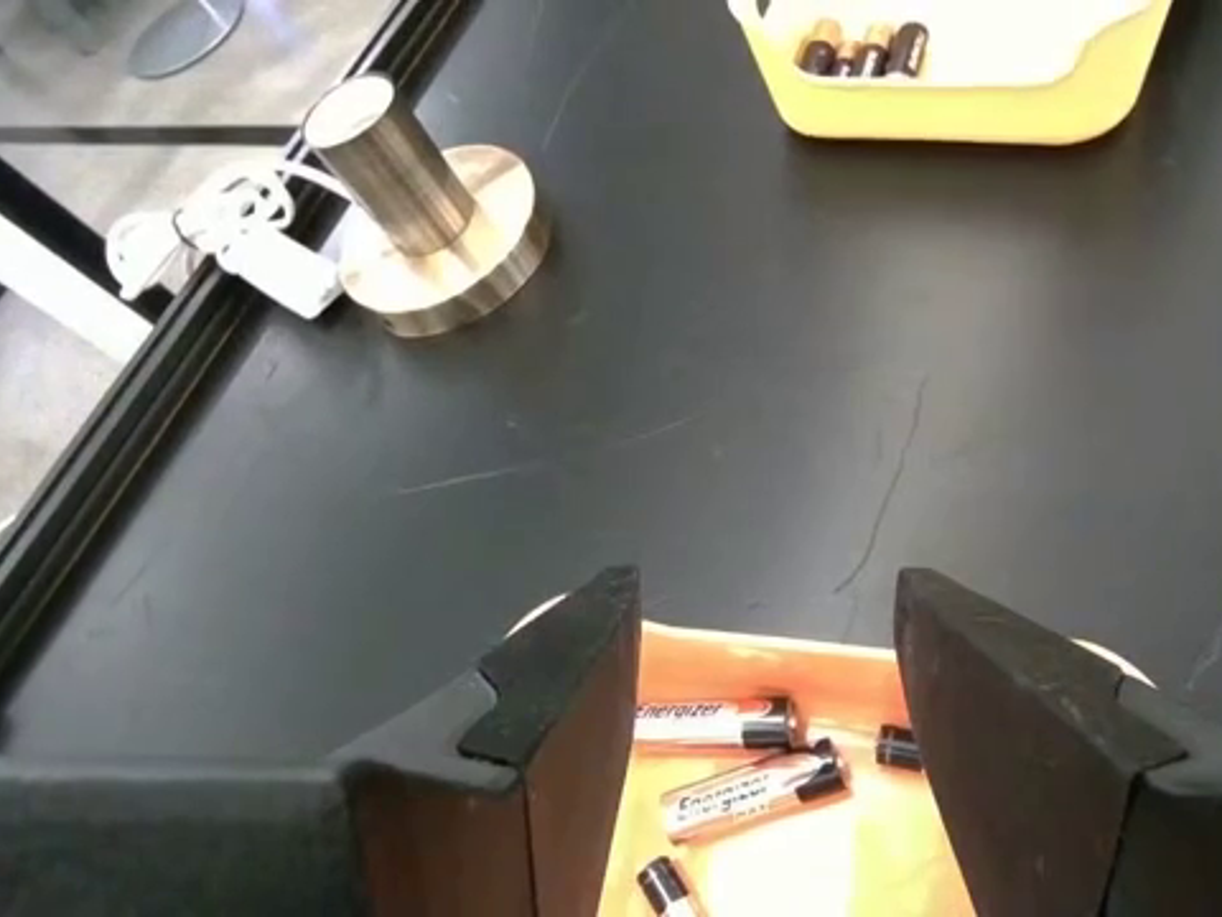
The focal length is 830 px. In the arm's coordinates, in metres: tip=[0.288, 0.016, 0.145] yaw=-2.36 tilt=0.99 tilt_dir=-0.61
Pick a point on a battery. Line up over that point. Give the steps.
Battery: at (793, 778)
Spot straight below the gripper: (879, 836)
Gap right in the image ≈ -0.022 m
Gap up in the image ≈ 0.015 m
Image right, in the arm's axes = (cos(yaw), sin(yaw)) = (cos(-2.36), sin(-2.36)) = (-0.710, -0.704)
Image up, in the arm's axes = (-sin(yaw), cos(yaw)) = (0.704, -0.710)
Move = gap right × image right + gap up × image up = -0.022 × (-0.710, -0.704) + 0.015 × (0.704, -0.710) = (0.026, 0.005) m
Goal = tip + move = (0.288, 0.016) + (0.026, 0.005) = (0.314, 0.021) m
Distance to move = √(0.026² + 0.005²) = 0.026 m
Already lined up (within 0.02 m)? 0.026 ≥ 0.02, so no
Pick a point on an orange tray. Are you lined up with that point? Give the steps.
Orange tray: at (849, 857)
Spot straight below the gripper: (879, 836)
Gap right in the image ≈ -0.009 m
Gap up in the image ≈ -0.005 m
Image right, in the arm's axes = (cos(yaw), sin(yaw)) = (cos(-2.36), sin(-2.36)) = (-0.710, -0.704)
Image up, in the arm's axes = (-sin(yaw), cos(yaw)) = (0.704, -0.710)
Move = gap right × image right + gap up × image up = -0.009 × (-0.710, -0.704) + (-0.005) × (0.704, -0.710) = (0.003, 0.010) m
Goal = tip + move = (0.288, 0.016) + (0.003, 0.010) = (0.291, 0.026) m
Distance to move = √(0.003² + 0.010²) = 0.010 m
Lined up (within 0.02 m)? 0.010 < 0.02, so yes
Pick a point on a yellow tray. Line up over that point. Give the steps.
Yellow tray: at (1057, 113)
Spot straight below the gripper: (879, 836)
Gap right in the image ≈ 0.111 m
Gap up in the image ≈ 0.271 m
Image right, in the arm's axes = (cos(yaw), sin(yaw)) = (cos(-2.36), sin(-2.36)) = (-0.710, -0.704)
Image up, in the arm's axes = (-sin(yaw), cos(yaw)) = (0.704, -0.710)
Move = gap right × image right + gap up × image up = 0.111 × (-0.710, -0.704) + 0.271 × (0.704, -0.710) = (0.112, -0.271) m
Goal = tip + move = (0.288, 0.016) + (0.112, -0.271) = (0.400, -0.255) m
Distance to move = √(0.112² + (-0.271)²) = 0.293 m
Already lined up (within 0.02 m)? 0.293 ≥ 0.02, so no
